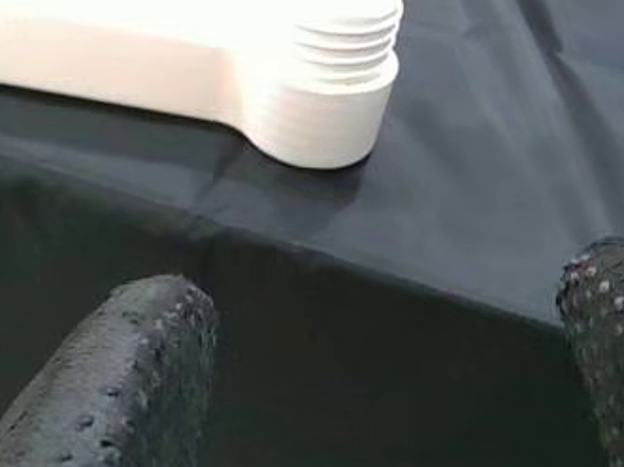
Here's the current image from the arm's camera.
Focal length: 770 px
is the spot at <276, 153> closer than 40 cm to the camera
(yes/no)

yes

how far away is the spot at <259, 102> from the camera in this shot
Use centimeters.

28.5 cm

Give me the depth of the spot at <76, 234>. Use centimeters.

28.3 cm

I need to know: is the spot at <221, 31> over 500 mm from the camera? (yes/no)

no

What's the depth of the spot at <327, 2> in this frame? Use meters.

0.264 m

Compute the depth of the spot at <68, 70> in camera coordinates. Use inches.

11.7 in

